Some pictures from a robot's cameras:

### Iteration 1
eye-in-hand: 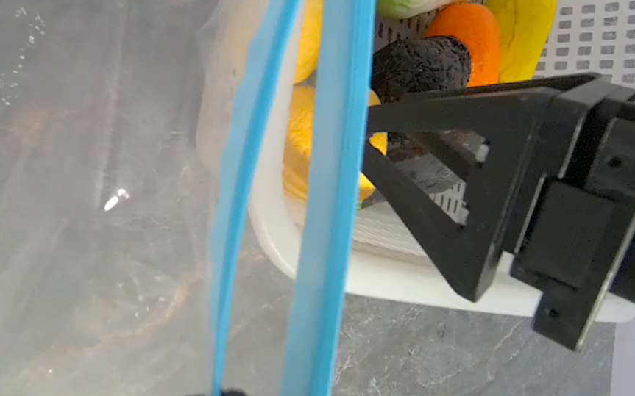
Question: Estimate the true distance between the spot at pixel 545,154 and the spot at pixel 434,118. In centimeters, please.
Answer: 3.8 centimeters.

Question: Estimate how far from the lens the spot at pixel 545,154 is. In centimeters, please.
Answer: 16.3 centimeters.

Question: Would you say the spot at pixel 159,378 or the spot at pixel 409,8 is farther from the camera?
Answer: The spot at pixel 409,8.

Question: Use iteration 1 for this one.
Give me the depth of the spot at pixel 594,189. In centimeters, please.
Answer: 15.7 centimeters.

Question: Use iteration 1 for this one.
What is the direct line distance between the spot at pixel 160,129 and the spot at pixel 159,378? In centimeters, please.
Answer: 12.0 centimeters.


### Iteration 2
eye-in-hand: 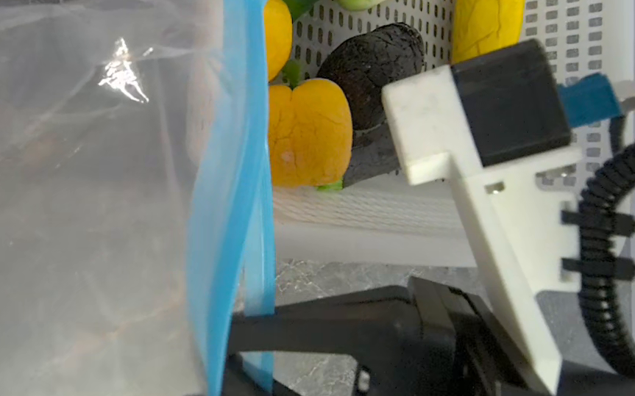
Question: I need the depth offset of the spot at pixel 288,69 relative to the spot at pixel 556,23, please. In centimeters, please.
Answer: -11.9 centimeters.

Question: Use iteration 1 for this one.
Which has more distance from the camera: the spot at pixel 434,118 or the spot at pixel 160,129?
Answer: The spot at pixel 160,129.

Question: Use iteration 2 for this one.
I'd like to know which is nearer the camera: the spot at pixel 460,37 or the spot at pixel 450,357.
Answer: The spot at pixel 450,357.

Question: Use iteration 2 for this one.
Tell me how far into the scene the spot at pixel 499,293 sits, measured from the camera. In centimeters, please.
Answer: 16.2 centimeters.

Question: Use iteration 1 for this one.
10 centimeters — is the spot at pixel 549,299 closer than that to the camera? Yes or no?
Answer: No.

